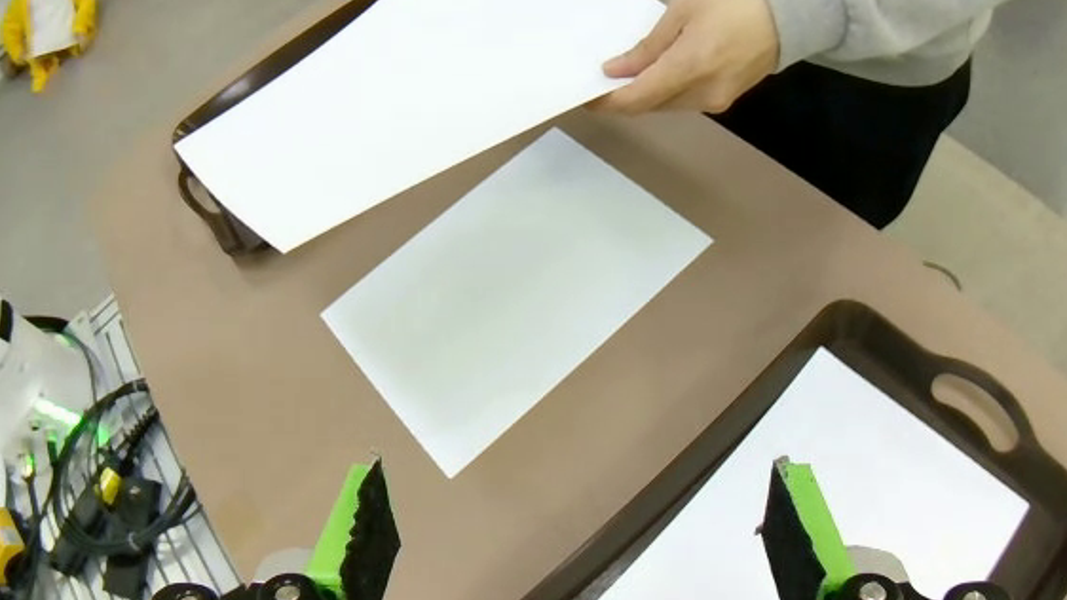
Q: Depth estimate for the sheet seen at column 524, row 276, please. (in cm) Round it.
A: 59
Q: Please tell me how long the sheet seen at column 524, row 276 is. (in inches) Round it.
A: 12
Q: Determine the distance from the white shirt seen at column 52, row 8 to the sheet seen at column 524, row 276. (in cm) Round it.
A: 382
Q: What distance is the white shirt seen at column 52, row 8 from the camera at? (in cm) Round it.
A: 272
